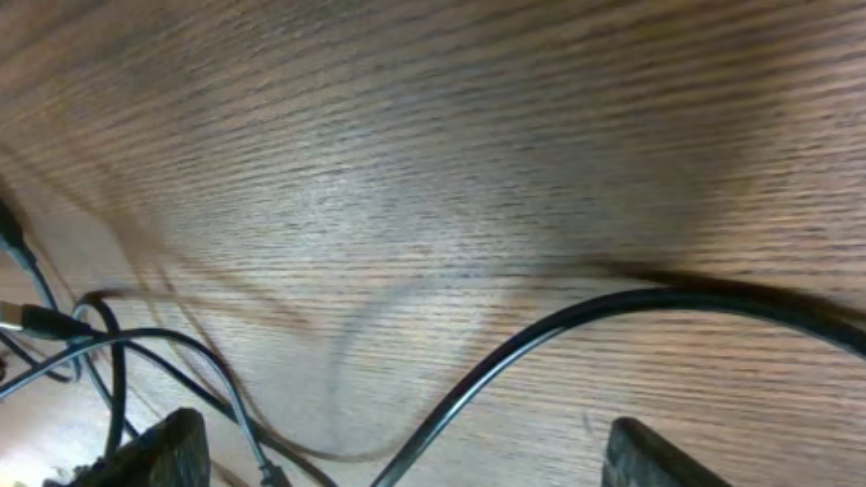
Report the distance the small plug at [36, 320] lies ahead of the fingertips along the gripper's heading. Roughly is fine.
The small plug at [36, 320]: 9cm.
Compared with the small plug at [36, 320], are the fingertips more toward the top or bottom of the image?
The fingertips are nearer the bottom of the image than the small plug at [36, 320].
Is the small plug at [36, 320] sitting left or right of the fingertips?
The small plug at [36, 320]? left.
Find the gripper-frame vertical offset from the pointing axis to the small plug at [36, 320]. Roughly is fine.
Go 4cm down.
